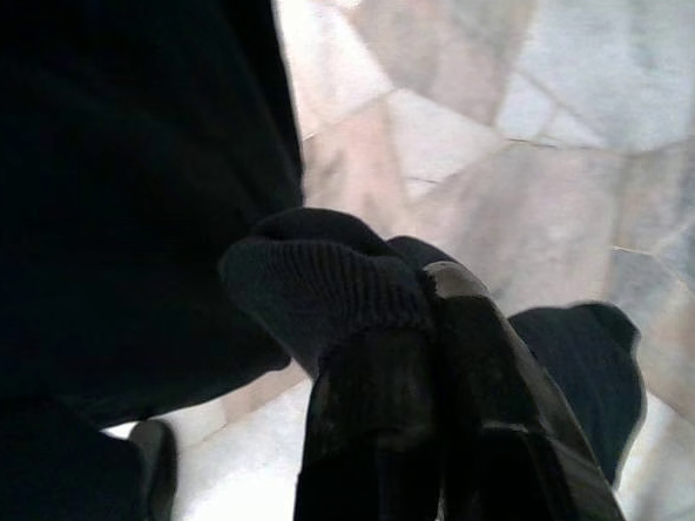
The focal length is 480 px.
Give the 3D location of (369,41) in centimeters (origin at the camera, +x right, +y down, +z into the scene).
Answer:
(3.5, -36.5, 78.9)

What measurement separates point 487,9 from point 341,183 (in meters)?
0.397

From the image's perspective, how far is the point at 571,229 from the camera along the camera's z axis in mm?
707

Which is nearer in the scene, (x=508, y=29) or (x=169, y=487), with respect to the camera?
(x=169, y=487)

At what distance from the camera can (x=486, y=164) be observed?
0.733m

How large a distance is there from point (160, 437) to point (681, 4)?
1.078 meters

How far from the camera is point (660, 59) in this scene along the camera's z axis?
789 mm

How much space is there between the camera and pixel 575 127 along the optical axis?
2.451ft

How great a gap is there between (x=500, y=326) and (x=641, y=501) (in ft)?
2.392

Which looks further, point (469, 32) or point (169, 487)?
point (469, 32)

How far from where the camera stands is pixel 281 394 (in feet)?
2.152

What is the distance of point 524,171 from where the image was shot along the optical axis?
72.9 centimetres

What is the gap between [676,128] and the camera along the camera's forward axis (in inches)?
29.36

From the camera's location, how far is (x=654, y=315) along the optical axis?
0.676m

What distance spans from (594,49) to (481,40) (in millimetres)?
188

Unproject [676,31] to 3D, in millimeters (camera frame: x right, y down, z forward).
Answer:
(553, -386, 805)

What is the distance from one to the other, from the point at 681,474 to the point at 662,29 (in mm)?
698

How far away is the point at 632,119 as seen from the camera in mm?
752

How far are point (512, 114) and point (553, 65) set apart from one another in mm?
119

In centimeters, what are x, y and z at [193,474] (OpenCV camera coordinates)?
(-21.0, 29.1, 63.9)
